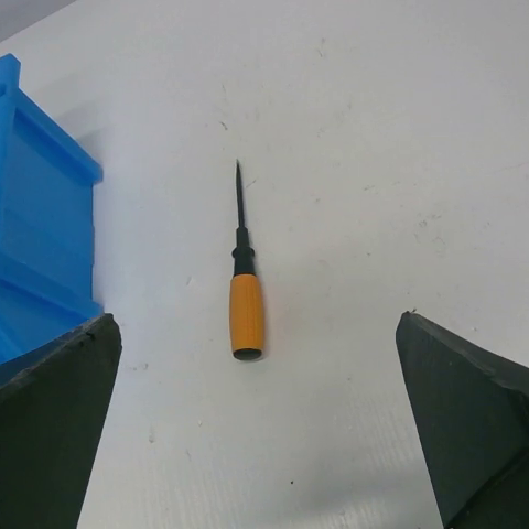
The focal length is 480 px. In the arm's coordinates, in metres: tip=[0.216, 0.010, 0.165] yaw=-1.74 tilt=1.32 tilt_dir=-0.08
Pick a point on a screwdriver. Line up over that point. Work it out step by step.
Screwdriver: at (245, 311)
Where the gripper would land: (342, 400)
Gap right in the image ≈ -0.056 m
Gap up in the image ≈ 0.056 m
Image right, in the arm's axes = (cos(yaw), sin(yaw)) = (cos(-1.74), sin(-1.74)) = (-0.168, -0.986)
Image up, in the arm's axes = (-sin(yaw), cos(yaw)) = (0.986, -0.168)
Move = gap right × image right + gap up × image up = -0.056 × (-0.168, -0.986) + 0.056 × (0.986, -0.168) = (0.065, 0.046) m
Goal = tip + move = (0.216, 0.010) + (0.065, 0.046) = (0.281, 0.056) m
Length of the move = √(0.065² + 0.046²) = 0.080 m
Already lined up (within 0.02 m)? 0.080 ≥ 0.02, so no
